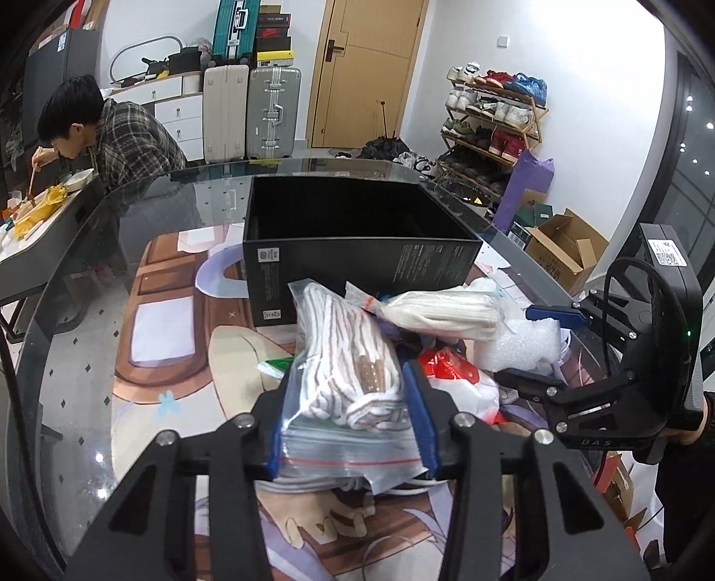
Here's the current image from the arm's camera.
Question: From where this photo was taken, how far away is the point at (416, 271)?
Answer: 201mm

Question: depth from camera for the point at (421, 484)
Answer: 127mm

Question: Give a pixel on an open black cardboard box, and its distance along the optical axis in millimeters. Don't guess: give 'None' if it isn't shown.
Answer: (358, 244), 171mm

